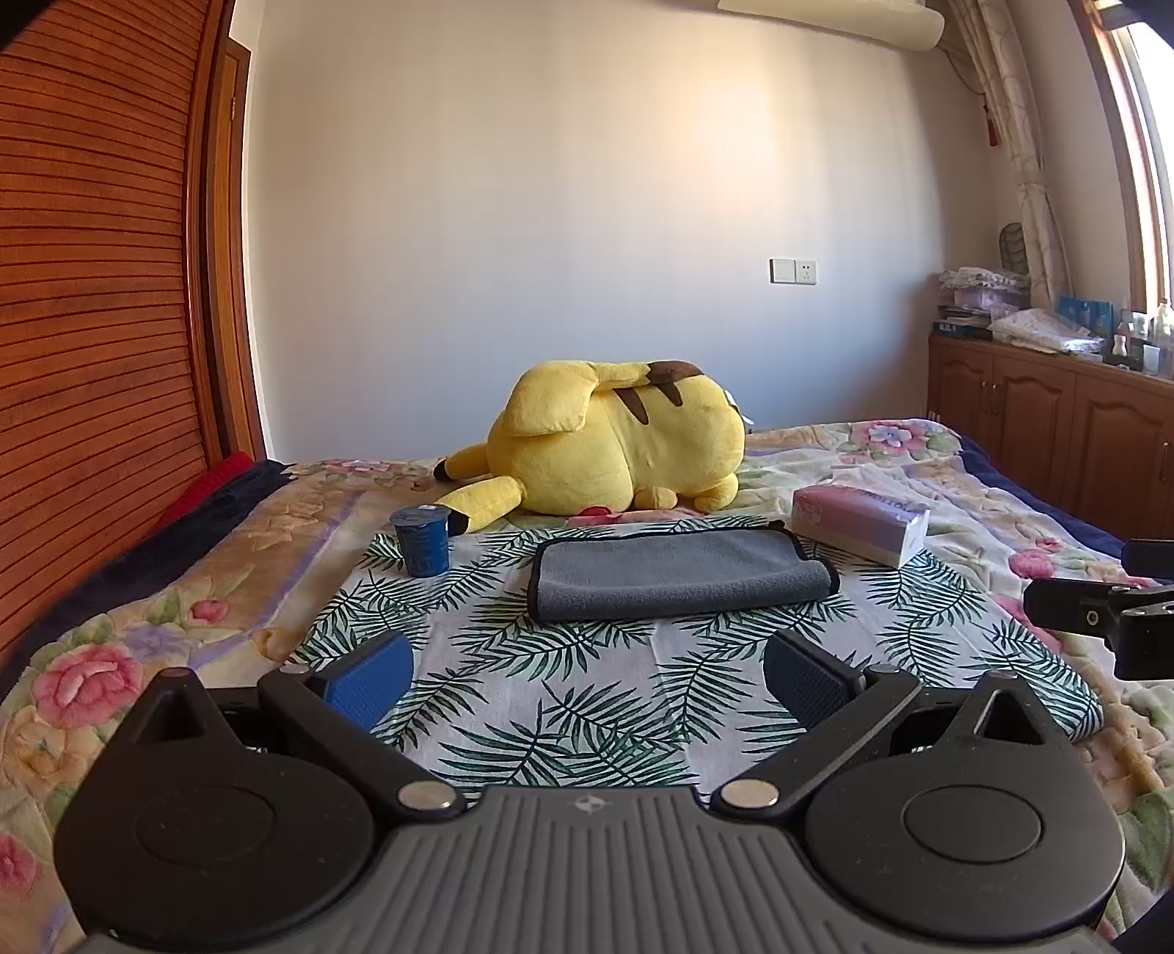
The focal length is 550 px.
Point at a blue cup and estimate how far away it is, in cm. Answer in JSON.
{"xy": [420, 541], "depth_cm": 56.5}
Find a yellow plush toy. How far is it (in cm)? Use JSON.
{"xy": [616, 456], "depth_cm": 77.9}
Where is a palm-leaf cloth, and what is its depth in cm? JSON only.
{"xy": [587, 682], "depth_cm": 39.9}
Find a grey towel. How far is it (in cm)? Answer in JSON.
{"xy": [678, 575], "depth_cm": 53.6}
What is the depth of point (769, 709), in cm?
35.5
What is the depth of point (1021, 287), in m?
1.356
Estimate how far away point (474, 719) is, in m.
0.356
